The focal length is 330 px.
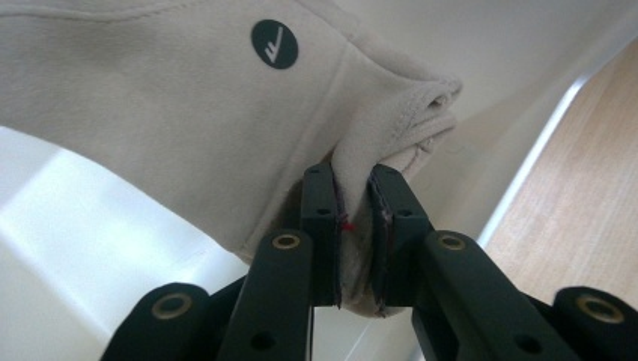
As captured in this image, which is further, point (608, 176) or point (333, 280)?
point (608, 176)

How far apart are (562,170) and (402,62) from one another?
0.386ft

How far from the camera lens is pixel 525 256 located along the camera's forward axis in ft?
0.553

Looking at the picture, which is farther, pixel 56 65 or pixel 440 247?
pixel 56 65

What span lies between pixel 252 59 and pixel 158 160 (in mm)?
53

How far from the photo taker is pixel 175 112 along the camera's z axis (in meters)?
0.112

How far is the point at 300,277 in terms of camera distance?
60 millimetres

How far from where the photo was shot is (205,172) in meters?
0.111

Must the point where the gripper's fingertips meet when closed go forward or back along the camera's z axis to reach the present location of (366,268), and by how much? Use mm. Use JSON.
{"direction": "back", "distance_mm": 22}

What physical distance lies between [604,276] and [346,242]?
0.155 m

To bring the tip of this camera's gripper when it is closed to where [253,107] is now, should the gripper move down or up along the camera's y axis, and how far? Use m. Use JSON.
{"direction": "up", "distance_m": 0.035}

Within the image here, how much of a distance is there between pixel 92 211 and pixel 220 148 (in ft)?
0.431

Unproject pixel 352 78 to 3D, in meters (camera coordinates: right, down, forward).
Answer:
(0.014, -0.042, 0.135)

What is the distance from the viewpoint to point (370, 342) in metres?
0.157

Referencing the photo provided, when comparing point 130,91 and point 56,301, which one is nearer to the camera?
point 130,91

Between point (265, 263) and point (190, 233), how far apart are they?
135mm

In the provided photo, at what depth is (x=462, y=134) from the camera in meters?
0.190

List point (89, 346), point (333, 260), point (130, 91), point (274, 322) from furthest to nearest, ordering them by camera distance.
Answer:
point (89, 346), point (130, 91), point (333, 260), point (274, 322)

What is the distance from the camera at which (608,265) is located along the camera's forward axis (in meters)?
0.164

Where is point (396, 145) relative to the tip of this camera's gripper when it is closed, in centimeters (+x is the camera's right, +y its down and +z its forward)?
(1.8, -2.0, 0.4)

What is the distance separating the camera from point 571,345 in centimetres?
5.4

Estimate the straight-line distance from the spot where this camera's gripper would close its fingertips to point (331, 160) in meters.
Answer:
0.017

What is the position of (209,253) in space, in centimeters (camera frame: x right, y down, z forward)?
(-6.0, 4.0, 17.9)

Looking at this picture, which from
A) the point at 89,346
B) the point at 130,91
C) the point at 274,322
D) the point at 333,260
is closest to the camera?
the point at 274,322

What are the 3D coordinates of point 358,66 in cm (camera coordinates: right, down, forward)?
(1.7, -4.8, 13.8)

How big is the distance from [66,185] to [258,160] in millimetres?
159

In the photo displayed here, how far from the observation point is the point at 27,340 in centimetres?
15.8
